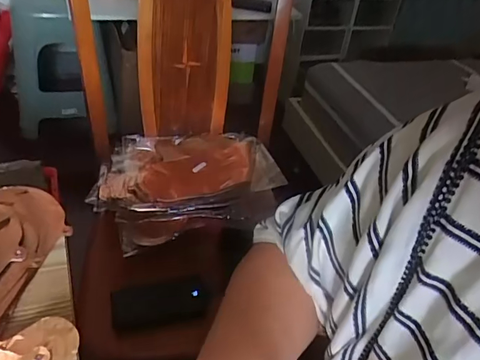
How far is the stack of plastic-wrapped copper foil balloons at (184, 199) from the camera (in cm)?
89.0
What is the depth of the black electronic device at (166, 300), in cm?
75.3
